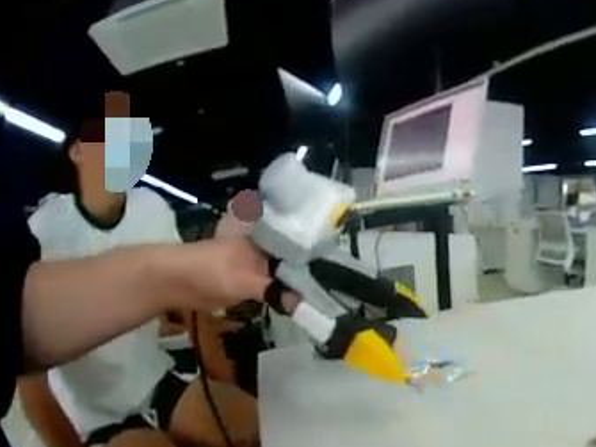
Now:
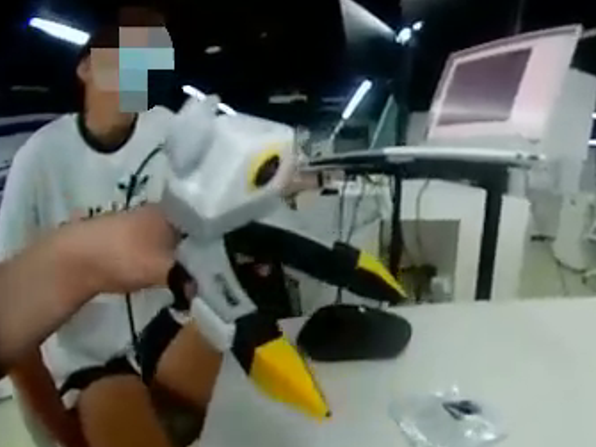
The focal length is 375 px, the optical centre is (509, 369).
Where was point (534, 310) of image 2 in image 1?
[487, 310]
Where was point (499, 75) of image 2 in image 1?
[429, 129]
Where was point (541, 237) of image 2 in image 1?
[493, 270]
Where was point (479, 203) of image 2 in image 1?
[429, 246]
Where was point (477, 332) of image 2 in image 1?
[445, 327]
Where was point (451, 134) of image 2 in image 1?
[396, 187]
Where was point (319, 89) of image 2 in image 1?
[261, 160]
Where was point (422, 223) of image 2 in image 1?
[380, 273]
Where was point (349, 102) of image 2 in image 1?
hidden
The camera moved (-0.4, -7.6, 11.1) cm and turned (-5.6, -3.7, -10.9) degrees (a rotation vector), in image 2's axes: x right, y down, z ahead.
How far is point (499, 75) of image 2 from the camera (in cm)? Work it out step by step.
Same point in image 1: (429, 129)
Lens distortion: too large to triangulate
Estimated depth ≈ 49.5 cm
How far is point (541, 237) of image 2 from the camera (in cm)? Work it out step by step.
Same point in image 1: (493, 270)
Lens distortion: too large to triangulate
Estimated depth ≈ 385.0 cm
